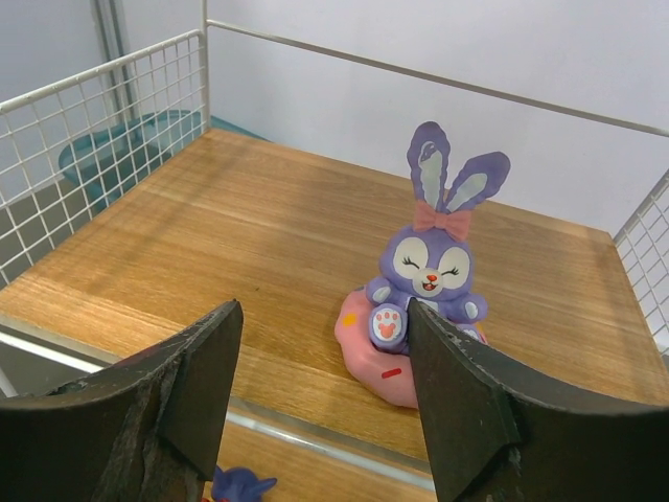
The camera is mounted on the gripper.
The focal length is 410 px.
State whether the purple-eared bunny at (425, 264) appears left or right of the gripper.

right

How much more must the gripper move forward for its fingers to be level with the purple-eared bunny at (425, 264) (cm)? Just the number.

1.6

